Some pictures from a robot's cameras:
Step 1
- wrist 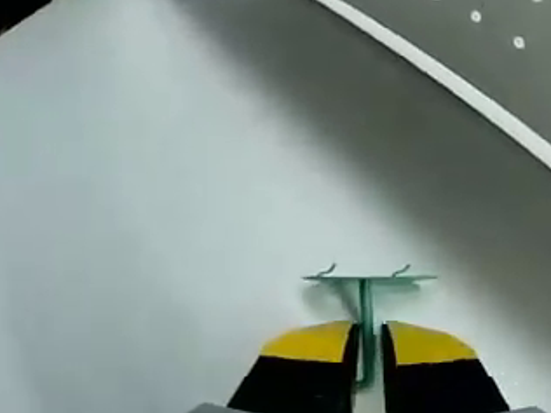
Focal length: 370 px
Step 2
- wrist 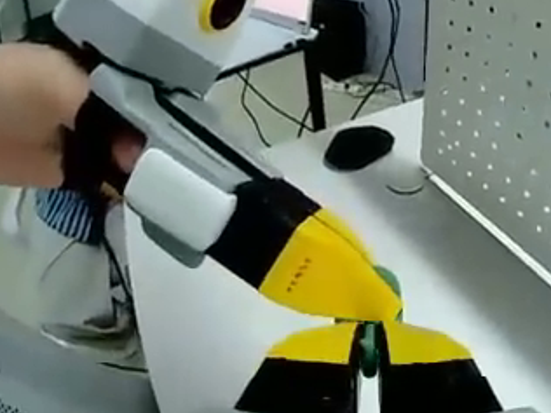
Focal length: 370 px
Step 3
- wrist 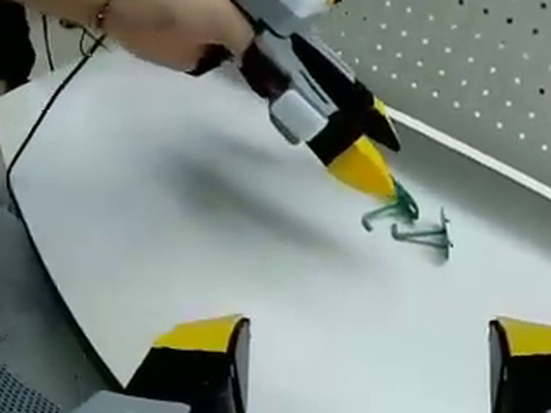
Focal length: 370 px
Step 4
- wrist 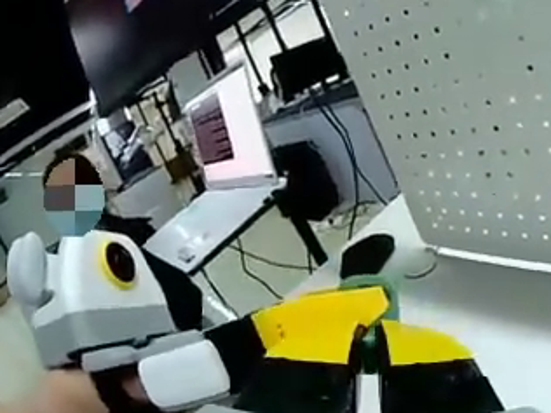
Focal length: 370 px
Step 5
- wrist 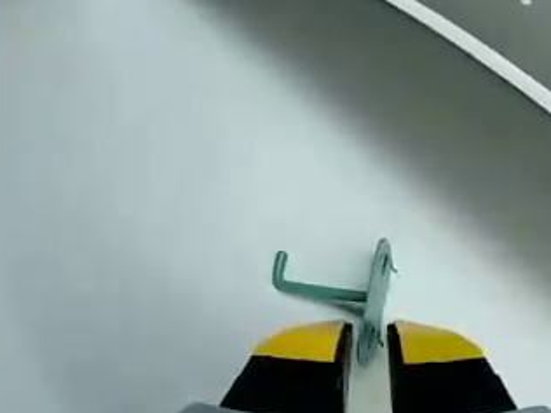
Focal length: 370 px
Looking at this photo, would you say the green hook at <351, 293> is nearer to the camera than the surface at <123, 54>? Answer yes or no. yes
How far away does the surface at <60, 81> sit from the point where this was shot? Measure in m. 0.209 m
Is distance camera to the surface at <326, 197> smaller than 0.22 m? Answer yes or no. yes
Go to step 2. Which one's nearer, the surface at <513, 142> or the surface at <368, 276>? the surface at <368, 276>
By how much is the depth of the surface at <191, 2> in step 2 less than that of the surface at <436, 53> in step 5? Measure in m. 0.055 m
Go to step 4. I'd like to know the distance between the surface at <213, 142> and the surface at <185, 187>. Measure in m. 3.880 m
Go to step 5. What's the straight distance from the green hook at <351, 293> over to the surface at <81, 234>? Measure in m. 0.127 m
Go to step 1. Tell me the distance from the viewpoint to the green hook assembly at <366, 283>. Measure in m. 0.130 m
